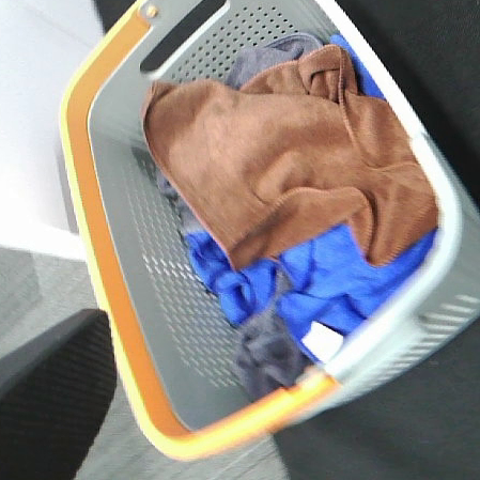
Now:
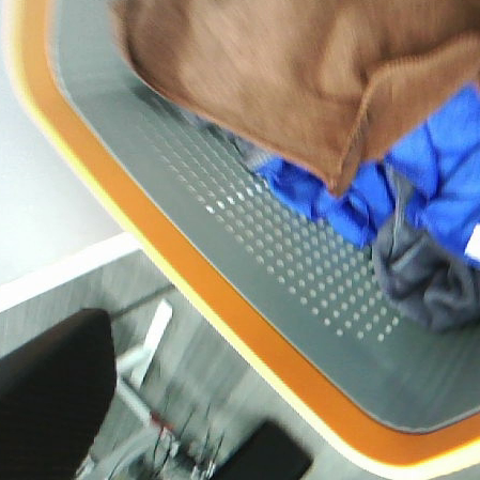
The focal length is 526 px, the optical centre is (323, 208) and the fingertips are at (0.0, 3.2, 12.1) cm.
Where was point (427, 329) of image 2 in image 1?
[250, 398]
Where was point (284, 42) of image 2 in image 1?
[247, 150]
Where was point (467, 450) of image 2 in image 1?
[225, 430]
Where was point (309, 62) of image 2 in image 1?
[257, 169]
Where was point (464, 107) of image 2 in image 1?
[339, 238]
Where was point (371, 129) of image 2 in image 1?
[277, 229]
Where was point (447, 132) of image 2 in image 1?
[324, 252]
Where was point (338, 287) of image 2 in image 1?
[201, 338]
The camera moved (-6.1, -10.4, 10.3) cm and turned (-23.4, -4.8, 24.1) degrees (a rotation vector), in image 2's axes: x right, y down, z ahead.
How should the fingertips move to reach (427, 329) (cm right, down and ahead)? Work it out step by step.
Match in image 1: (250, 398)
Lens distortion: small
Without the rotation = (250, 398) rotated by (23.4, 4.8, -24.1) degrees = (332, 184)
Shift in y = 184 - 329 = -145 px
Pixels from centre = 184 - 208 = -24 px
Depth = (focal length · move down - pixels from centre · move ahead) / shift = (526 · (-10.4) - (-24) · 10.3) / (-145) = (-5470.4 - (-247.2)) / (-145) = -5223.2 / (-145) = 36.0 cm
Right of the camera = (x - centre x) · depth / focal length = (427 - 323) · 36.0 / 526 = 7.1 cm
Down from the camera = (y - centre y) · depth / focal length = (329 - 208) · 36.0 / 526 = 8.3 cm
Offset = (right, down, depth) - fingertips = (7.1, 8.3, 36.0) - (0.0, 3.2, 12.1) = (7.1, 5.1, 23.9) cm
Is that point where the fingertips would close? no
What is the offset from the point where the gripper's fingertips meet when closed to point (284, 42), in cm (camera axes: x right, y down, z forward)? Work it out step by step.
Match in image 1: (247, 150)
Lens distortion: small
Without the rotation = (247, 150) rotated by (23.4, 4.8, -24.1) degrees = (217, -49)
Shift in y = -49 - 42 = -91 px
Pixels from centre = -49 - 208 = -257 px
Depth = (focal length · move down - pixels from centre · move ahead) / shift = (526 · (-10.4) - (-257) · 10.3) / (-91) = (-5470.4 - (-2647.1)) / (-91) = -2823.3 / (-91) = 31.0 cm
Right of the camera = (x - centre x) · depth / focal length = (284 - 323) · 31.0 / 526 = -2.3 cm
Down from the camera = (y - centre y) · depth / focal length = (42 - 208) · 31.0 / 526 = -9.8 cm
Offset = (right, down, depth) - fingertips = (-2.3, -9.8, 31.0) - (0.0, 3.2, 12.1) = (-2.3, -13.0, 18.9) cm
Is that point where the fingertips would close? no
